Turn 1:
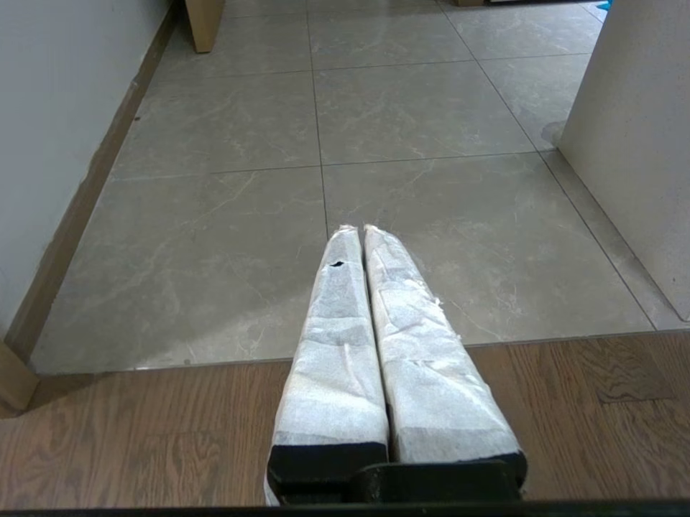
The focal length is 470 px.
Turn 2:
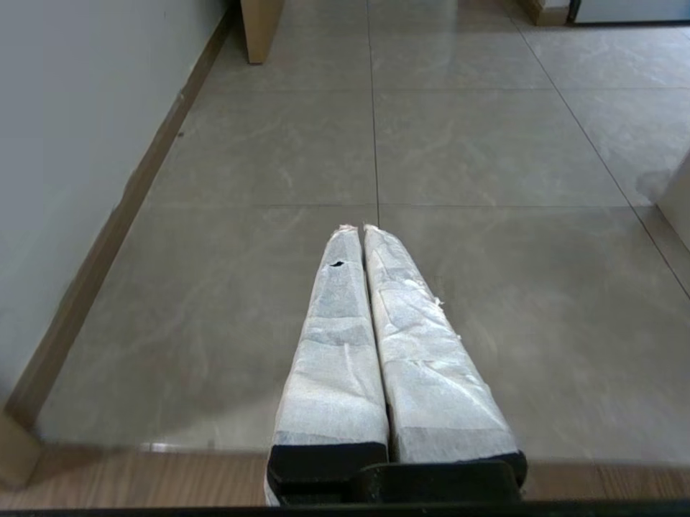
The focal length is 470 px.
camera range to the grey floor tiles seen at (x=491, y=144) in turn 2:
135.6 centimeters.
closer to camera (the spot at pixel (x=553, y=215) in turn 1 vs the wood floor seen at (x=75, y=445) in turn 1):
The wood floor seen at (x=75, y=445) in turn 1.
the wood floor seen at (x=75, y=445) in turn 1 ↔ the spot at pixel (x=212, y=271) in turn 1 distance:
42.5 centimeters.
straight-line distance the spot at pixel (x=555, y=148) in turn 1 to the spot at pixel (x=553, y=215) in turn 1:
30.4 centimeters.
